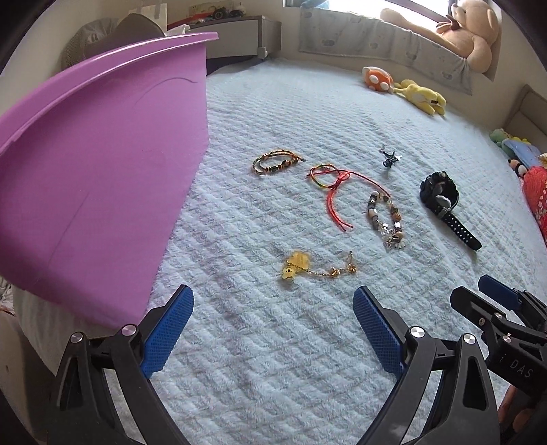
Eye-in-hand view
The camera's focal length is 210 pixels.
distance camera the purple plastic bin seen at (101, 171)
Reply in plain English. In this image, the depth of the purple plastic bin seen at (101, 171) is roughly 0.086 m.
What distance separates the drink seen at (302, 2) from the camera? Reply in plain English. I don't see any drink in this image.
